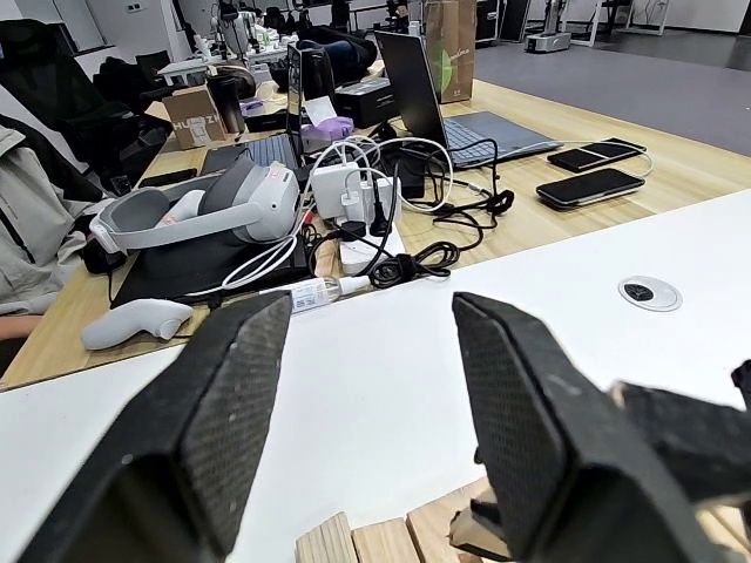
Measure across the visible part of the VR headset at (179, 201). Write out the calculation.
Physical size ≈ 29.4 cm
Edge pixels: (105, 207), (298, 194)
Size in the image = √((298 - 105)² + (207 - 194)²) = 193 px
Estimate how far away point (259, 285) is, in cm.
48.5
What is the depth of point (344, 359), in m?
0.375
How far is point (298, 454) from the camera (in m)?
0.302
